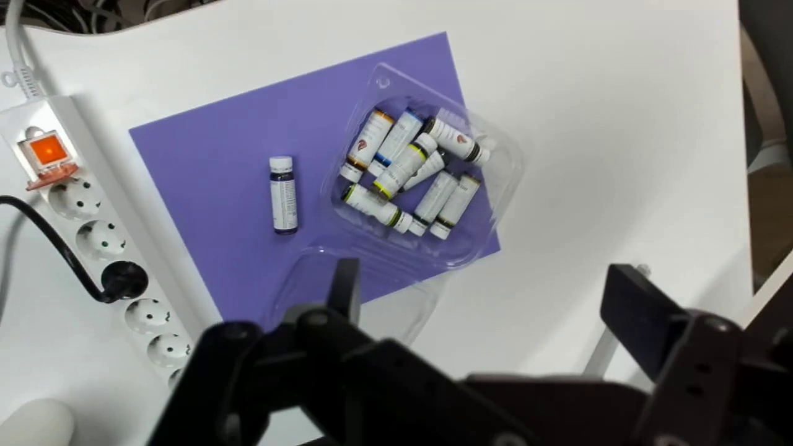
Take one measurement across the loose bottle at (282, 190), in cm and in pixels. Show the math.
Physical size ≈ 7.7 cm
Endpoints: (280, 156), (286, 233)
Size in pixels = √((286 − 280)² + (233 − 156)²) = 77 px
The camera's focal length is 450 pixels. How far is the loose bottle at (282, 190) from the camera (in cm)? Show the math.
Depth = focal length × physical size / size in pixels = 450 × 7.7 / 77 = 45.0 cm
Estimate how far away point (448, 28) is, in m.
0.467
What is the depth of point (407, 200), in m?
0.499
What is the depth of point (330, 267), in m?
0.510
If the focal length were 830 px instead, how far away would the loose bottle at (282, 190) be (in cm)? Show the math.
Depth = focal length × physical size / size in pixels = 830 × 7.7 / 77 = 83.0 cm
